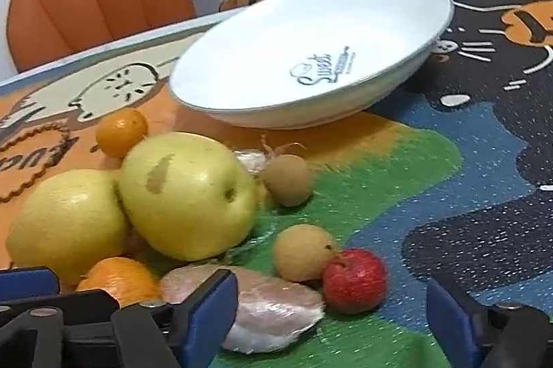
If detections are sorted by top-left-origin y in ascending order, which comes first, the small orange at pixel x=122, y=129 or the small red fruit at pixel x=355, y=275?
the small orange

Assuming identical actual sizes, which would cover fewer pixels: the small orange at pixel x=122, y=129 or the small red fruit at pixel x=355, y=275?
the small orange

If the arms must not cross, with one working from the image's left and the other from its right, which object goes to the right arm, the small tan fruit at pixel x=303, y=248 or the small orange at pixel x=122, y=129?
the small tan fruit

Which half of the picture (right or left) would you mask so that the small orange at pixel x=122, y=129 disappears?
left

